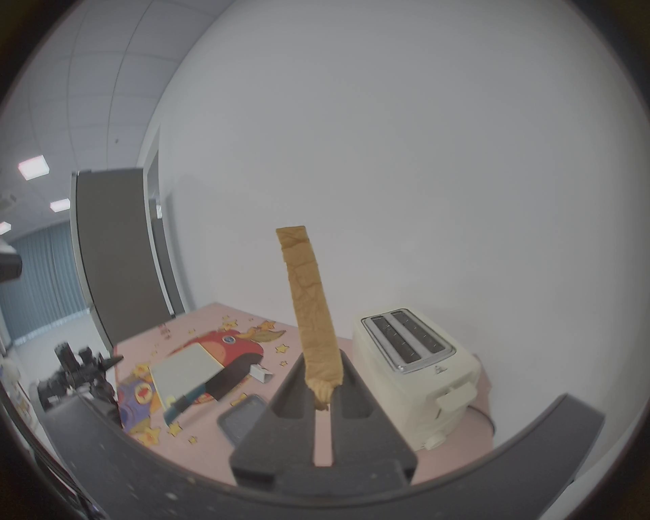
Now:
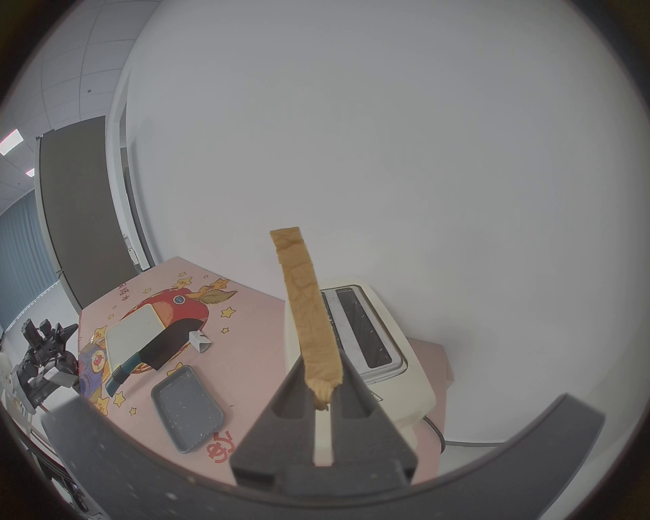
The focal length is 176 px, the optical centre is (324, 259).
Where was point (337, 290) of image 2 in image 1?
[392, 313]
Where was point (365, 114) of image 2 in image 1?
[396, 184]
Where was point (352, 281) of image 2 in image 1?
[399, 306]
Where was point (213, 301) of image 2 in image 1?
[265, 340]
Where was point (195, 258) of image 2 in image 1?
[238, 302]
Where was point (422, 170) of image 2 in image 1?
[440, 220]
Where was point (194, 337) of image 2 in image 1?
[257, 369]
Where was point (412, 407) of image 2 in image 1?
[467, 370]
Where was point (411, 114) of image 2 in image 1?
[428, 181]
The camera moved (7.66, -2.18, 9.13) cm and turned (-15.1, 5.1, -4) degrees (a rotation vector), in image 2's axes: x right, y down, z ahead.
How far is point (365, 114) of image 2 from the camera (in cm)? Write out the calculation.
Match in image 1: (396, 184)
Lens distortion: too large to triangulate
Estimated depth: about 20.7 cm
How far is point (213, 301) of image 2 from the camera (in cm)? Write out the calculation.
Match in image 1: (265, 340)
Lens distortion: too large to triangulate
Estimated depth: about 46.7 cm
